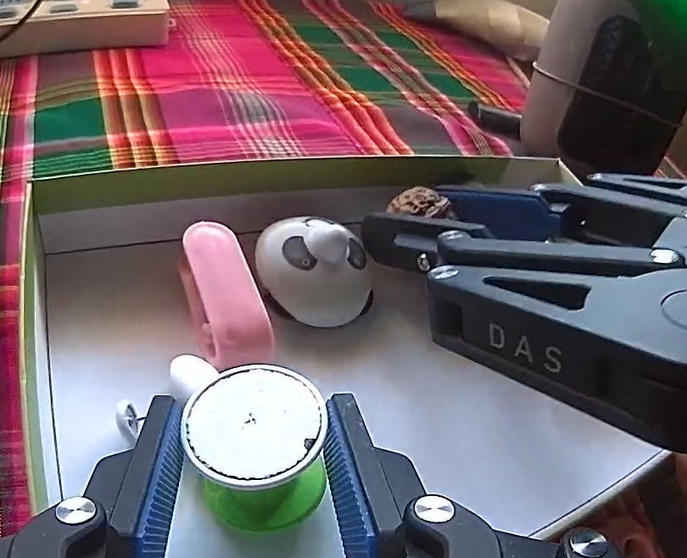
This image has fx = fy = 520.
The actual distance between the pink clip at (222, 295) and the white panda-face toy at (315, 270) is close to 0.035 m.
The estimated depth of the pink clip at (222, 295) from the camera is 0.149 m.
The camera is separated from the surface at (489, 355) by 0.112 m.
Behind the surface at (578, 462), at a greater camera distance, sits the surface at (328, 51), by 0.189 m.
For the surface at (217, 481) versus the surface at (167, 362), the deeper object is the surface at (167, 362).
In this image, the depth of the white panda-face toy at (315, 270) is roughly 0.172 m.
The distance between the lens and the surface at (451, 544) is 0.073 m.
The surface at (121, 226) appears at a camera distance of 0.172 m.
